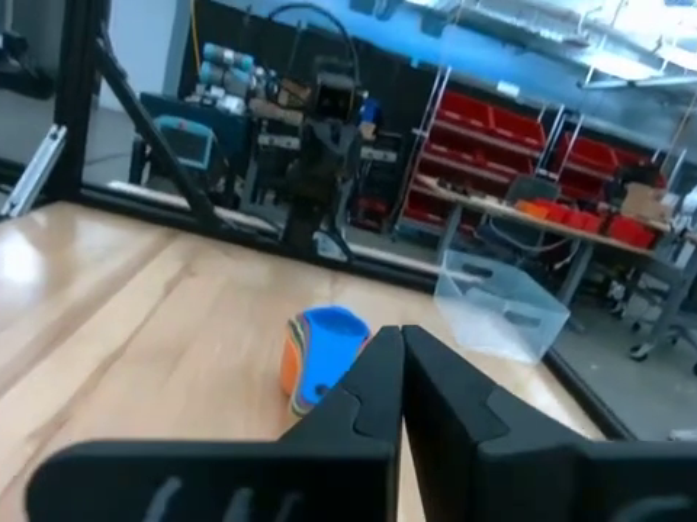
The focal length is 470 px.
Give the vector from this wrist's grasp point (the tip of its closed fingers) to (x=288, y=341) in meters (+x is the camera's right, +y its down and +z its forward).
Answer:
(-0.062, 0.049, 0.290)

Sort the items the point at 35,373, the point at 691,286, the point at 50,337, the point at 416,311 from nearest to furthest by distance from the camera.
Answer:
the point at 35,373 → the point at 50,337 → the point at 416,311 → the point at 691,286

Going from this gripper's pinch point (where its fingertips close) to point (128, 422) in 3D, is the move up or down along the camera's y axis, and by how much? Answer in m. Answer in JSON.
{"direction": "down", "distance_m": 0.092}

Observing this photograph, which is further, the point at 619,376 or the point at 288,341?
the point at 619,376

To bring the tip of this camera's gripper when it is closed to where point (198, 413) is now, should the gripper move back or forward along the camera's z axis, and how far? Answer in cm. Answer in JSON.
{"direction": "forward", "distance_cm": 24.1}

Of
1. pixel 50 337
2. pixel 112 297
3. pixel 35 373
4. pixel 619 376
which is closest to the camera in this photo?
pixel 35 373

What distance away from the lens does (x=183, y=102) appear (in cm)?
242.5

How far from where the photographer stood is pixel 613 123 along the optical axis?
4.276 m

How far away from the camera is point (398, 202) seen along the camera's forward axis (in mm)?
3781

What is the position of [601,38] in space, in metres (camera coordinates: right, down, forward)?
(2.256, -1.986, 4.176)

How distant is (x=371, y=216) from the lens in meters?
3.866

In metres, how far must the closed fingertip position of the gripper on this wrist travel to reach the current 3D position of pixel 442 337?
0.520

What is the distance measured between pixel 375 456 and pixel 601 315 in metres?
4.167

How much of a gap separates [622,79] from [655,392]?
2.924 meters

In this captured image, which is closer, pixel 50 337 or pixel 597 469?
pixel 597 469

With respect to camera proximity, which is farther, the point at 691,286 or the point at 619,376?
the point at 691,286

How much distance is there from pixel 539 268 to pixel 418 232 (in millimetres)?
967

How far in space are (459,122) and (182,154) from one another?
2386 millimetres

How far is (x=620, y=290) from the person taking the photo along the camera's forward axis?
144.34 inches

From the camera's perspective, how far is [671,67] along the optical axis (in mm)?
4175

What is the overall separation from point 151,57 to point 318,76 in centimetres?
433.6

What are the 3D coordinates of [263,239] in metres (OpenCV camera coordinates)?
(-0.129, -0.032, 0.723)

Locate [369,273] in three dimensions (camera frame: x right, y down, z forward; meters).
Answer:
(0.033, 0.019, 0.745)

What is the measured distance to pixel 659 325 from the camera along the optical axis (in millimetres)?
3182

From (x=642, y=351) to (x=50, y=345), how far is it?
359.1cm

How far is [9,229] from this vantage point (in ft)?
1.799

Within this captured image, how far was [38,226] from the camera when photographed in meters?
0.578
